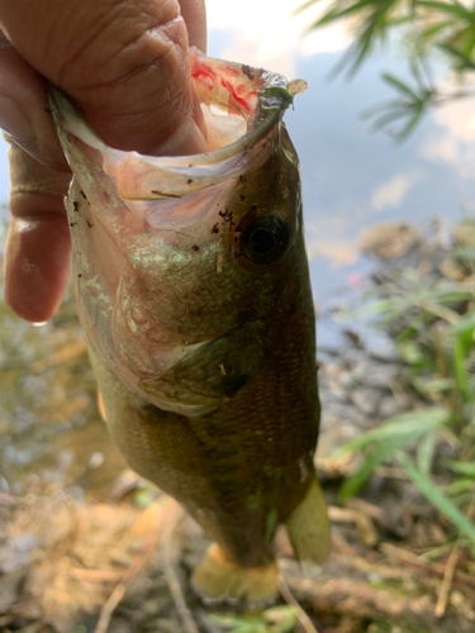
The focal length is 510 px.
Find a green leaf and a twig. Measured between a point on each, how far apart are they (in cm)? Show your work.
Green leaf: at (402, 428), depth ~ 39.6 cm
Twig: at (447, 581), depth ~ 35.8 cm
Offset across the image ~ 10.0 cm
Depth offset = 39.6 - 35.8 = 3.8 cm
Total distance = sqrt(offset across the image**2 + depth offset**2) = sqrt(10.0**2 + 3.8**2) = 10.7 cm
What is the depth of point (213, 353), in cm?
17.6
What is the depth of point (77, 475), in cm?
49.5
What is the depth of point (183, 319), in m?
0.170
